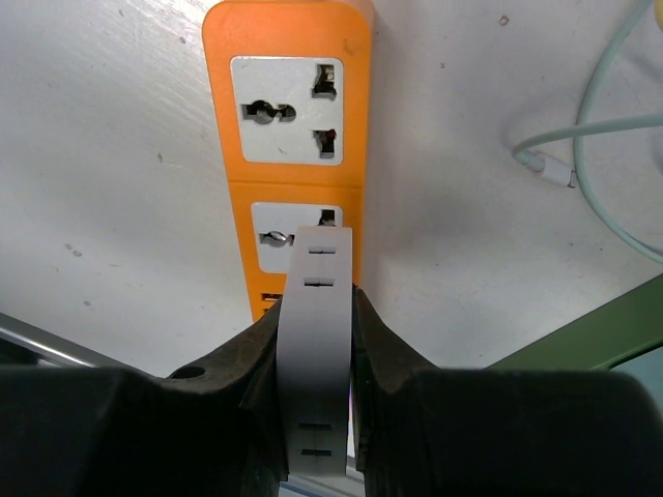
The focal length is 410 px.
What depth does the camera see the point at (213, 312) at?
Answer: Roughly 23.1cm from the viewpoint.
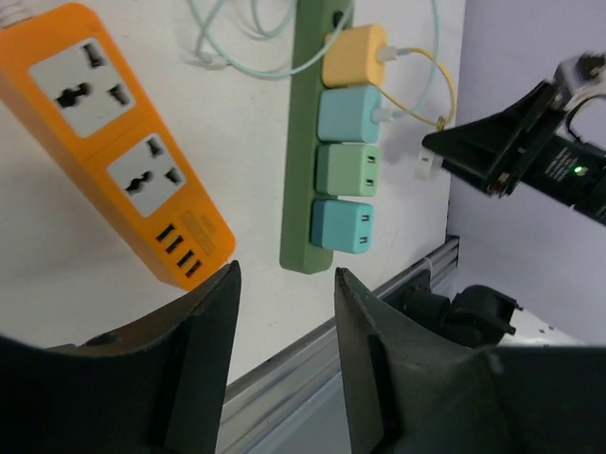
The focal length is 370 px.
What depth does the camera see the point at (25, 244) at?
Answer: Roughly 18.3cm from the viewpoint.
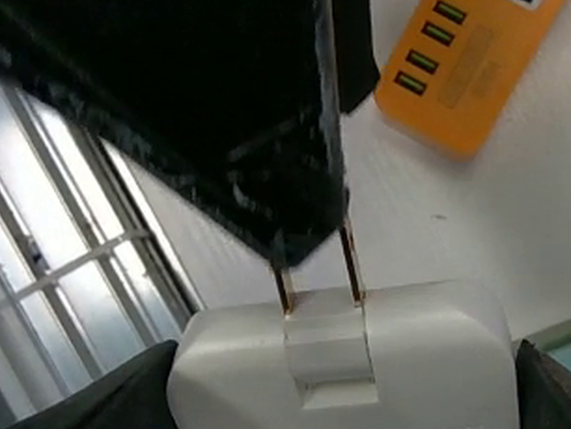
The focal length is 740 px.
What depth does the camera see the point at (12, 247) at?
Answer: Roughly 34.6cm from the viewpoint.
